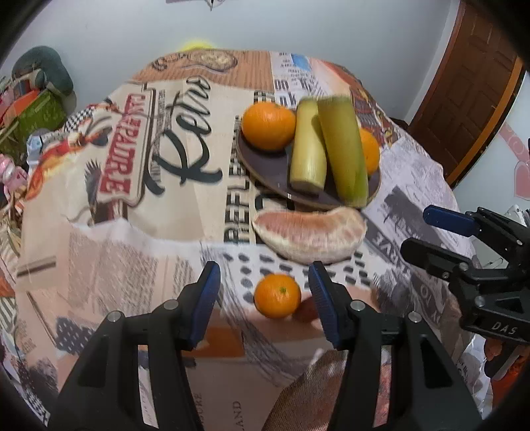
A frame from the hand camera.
width of the small orange at (277,295)? 3.4 centimeters.
Please determine how far apart the peeled pomelo segment at (310,234) and the dark round plate at (265,169) are. 9.4 centimeters.
Compute the depth of the small orange at (277,295) in camera coordinates. 13.1 centimeters.
